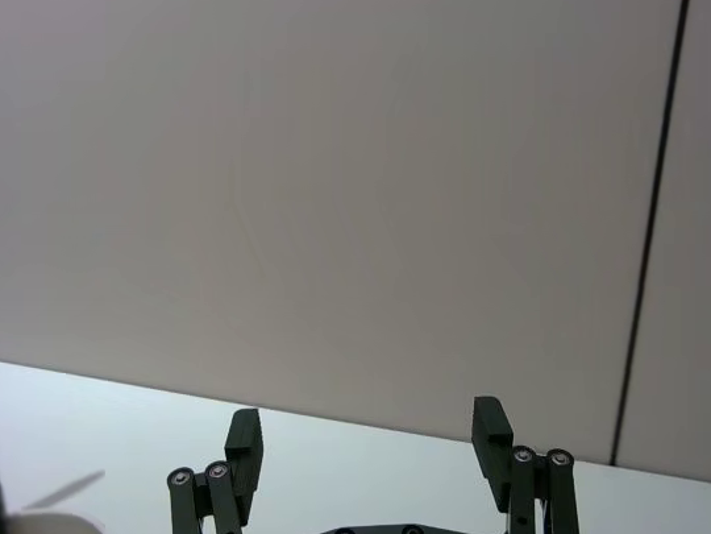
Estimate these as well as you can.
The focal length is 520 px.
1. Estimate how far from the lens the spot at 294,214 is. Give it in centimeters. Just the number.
39.2
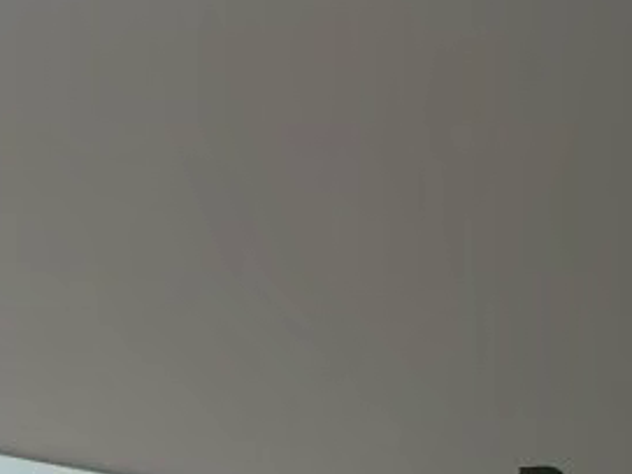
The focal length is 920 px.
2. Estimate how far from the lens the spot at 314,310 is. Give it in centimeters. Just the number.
39.7
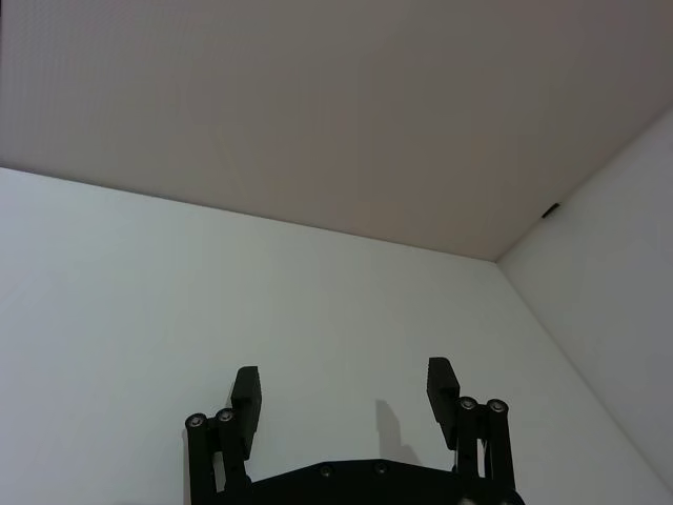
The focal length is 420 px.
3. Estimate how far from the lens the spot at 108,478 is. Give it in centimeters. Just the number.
13.8
